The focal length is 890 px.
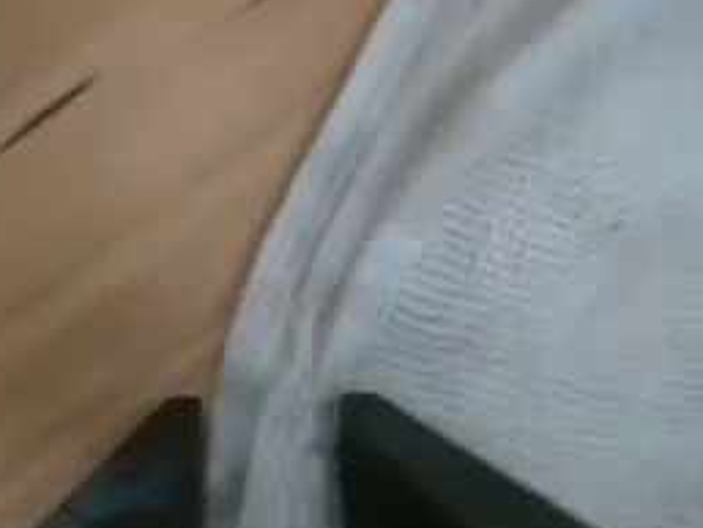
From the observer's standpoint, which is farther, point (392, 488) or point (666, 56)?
point (666, 56)

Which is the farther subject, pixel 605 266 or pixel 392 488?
pixel 605 266

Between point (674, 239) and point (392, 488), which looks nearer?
point (392, 488)

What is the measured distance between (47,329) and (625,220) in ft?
0.221

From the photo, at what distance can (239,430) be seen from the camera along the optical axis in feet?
0.318

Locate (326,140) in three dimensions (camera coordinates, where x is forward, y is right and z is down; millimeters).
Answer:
(98, -3, -13)

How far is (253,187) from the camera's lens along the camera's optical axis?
0.319 feet

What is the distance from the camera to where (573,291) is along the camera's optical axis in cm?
10.8

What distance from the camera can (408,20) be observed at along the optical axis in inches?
4.00

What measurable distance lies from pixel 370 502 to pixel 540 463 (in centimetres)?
2.5

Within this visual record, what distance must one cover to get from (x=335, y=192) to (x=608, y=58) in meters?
0.036

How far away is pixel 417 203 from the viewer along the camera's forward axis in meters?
0.100

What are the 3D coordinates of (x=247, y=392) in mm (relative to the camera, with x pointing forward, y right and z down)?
(97, -12, 14)

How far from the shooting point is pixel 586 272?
109 mm

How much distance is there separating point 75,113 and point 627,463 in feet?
0.248

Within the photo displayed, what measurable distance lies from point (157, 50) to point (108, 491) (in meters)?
0.047

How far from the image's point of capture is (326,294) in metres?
0.098

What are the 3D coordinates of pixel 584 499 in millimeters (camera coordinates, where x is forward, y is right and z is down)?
(110, 27, 28)

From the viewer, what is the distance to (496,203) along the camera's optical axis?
0.340 feet

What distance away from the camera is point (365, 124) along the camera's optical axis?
0.100m
